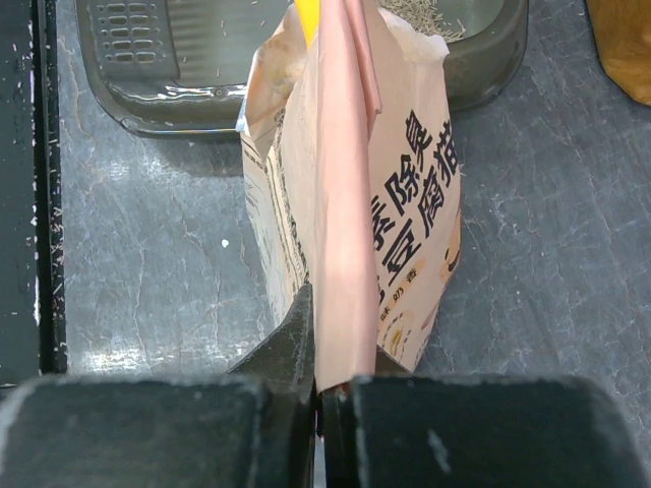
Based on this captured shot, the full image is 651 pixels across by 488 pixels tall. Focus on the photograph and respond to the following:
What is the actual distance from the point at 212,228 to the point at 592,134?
363mm

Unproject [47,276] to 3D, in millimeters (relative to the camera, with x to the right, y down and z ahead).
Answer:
(-259, 30, 404)

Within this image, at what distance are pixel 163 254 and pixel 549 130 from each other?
14.77 inches

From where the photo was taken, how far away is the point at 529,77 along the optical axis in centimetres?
41.0

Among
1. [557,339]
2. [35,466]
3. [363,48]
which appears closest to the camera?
[35,466]

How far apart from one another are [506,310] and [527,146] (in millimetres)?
152

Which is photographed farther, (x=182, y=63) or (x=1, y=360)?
(x=1, y=360)

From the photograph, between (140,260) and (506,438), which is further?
(140,260)

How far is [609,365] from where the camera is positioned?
1.273 feet

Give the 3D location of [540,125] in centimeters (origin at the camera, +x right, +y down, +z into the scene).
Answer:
(20.0, -11.0, 40.6)

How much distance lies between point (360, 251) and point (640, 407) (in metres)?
0.429

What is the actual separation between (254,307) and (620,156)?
365 millimetres

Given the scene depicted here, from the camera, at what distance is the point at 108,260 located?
400mm

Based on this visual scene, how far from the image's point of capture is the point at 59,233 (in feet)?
1.325

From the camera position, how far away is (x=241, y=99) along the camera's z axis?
328 mm

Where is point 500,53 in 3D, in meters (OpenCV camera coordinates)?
(0.125, -0.136, 0.311)

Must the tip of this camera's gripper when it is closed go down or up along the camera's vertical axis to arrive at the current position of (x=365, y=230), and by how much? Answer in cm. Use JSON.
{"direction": "up", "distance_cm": 2.1}

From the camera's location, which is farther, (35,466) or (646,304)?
(646,304)

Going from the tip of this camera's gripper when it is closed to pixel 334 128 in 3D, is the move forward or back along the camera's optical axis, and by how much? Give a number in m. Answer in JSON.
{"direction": "back", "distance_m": 0.057}

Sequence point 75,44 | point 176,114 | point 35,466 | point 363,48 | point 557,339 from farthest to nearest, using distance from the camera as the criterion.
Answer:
1. point 75,44
2. point 557,339
3. point 176,114
4. point 363,48
5. point 35,466

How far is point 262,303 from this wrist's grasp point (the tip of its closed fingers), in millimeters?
254

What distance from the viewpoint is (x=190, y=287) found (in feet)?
1.303

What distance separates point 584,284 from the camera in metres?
0.394

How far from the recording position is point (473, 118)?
1.337 ft

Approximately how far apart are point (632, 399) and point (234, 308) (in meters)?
0.364

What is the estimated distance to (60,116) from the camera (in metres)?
0.412

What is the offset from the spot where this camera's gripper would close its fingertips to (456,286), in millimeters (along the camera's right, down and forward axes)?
(120, 20, 246)
